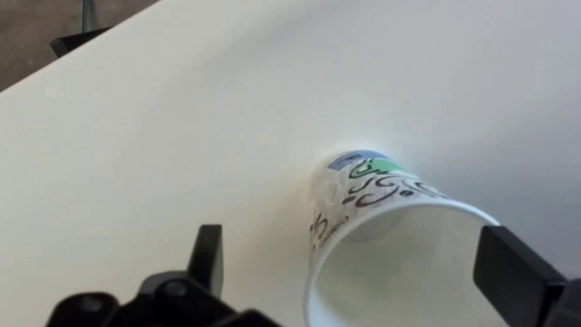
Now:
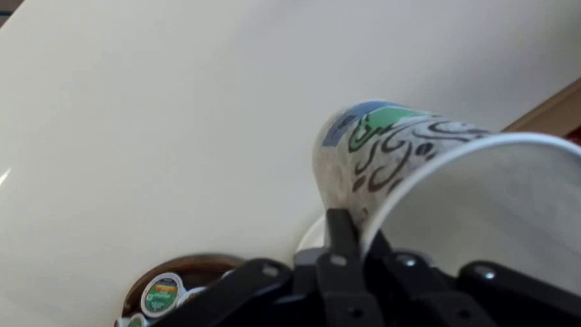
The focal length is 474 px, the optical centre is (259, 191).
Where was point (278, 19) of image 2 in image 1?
[252, 232]
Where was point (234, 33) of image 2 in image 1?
[191, 235]
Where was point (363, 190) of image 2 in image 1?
moved
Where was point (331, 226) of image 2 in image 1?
on the gripper
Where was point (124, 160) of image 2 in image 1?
out of view
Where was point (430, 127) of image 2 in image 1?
moved
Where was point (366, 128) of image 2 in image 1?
moved
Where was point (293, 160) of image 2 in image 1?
out of view
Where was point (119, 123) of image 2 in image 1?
[15, 304]
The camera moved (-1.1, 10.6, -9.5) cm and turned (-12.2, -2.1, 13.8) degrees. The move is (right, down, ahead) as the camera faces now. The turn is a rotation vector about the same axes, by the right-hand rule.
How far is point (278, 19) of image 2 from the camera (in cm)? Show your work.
Match in image 1: (252, 232)
Lens distortion: small
Corrected for the turn = (252, 232) rotated by (12.2, 2.1, -13.8) degrees = (267, 130)
Shift in y = 130 - 19 = 111 px
Pixels from centre = 130 - 191 = -61 px
Depth = (focal length * move down - pixels from centre * move ahead) / shift = (474 * 10.6 - (-61) * (-9.5)) / 111 = (5024.4 - 579.5) / 111 = 4444.9 / 111 = 40.0 cm
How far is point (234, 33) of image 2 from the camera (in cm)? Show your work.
Match in image 1: (191, 235)
Lens distortion: small
Corrected for the turn = (191, 235) rotated by (12.2, 2.1, -13.8) degrees = (209, 148)
Shift in y = 148 - 33 = 115 px
Pixels from centre = 148 - 191 = -43 px
Depth = (focal length * move down - pixels from centre * move ahead) / shift = (474 * 10.6 - (-43) * (-9.5)) / 115 = (5024.4 - 408.5) / 115 = 4615.9 / 115 = 40.1 cm
